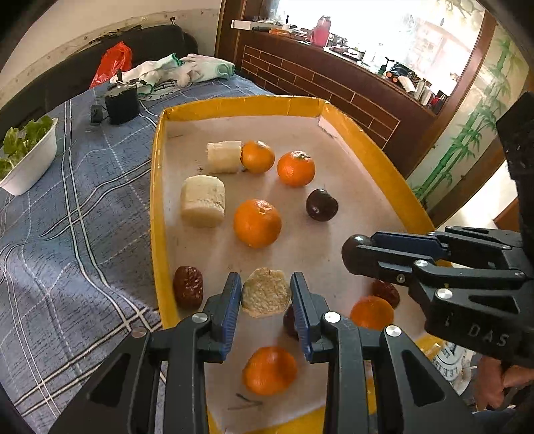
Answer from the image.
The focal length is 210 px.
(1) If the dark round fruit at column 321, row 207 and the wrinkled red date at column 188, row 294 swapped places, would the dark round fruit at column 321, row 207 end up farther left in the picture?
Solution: yes
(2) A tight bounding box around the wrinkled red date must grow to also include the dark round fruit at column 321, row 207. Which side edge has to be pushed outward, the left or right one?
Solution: right
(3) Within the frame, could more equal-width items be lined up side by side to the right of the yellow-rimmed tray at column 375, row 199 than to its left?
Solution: no
